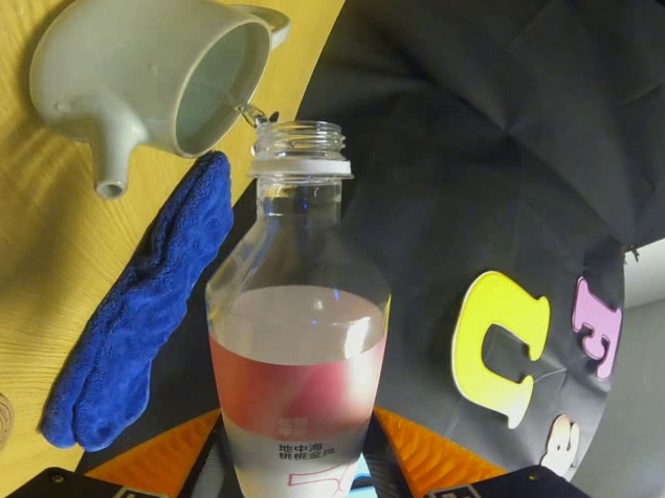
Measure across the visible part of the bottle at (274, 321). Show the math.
Physical span ≈ 5.1 cm
Edge pixels: (208, 321), (386, 321)
Span in the image = 386 − 208 = 178 px
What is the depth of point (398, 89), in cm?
53.0
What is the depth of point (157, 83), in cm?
7.2
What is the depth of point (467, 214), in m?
0.589
